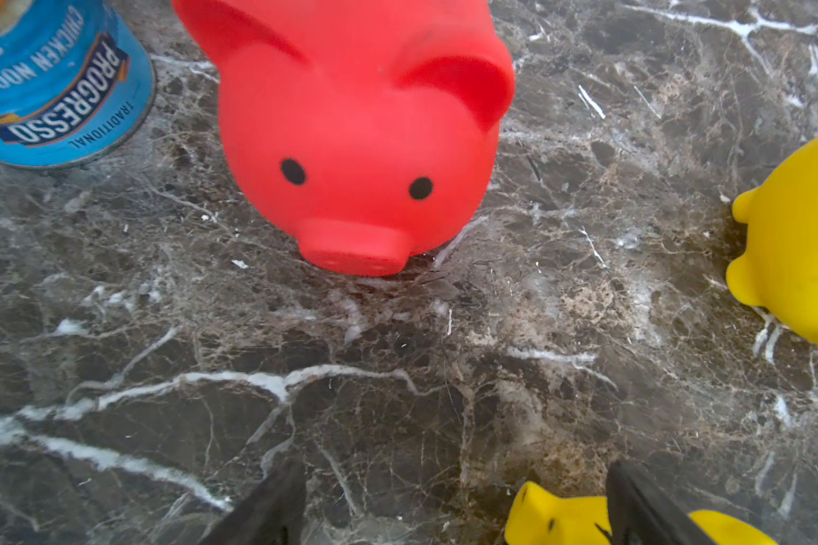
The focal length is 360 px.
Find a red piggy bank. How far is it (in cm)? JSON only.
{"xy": [359, 57], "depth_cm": 9.0}
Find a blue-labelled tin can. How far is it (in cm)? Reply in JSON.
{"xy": [49, 63], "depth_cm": 13.6}
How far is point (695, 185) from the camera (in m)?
0.230
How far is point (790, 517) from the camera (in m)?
0.184
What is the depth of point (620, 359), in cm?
19.0
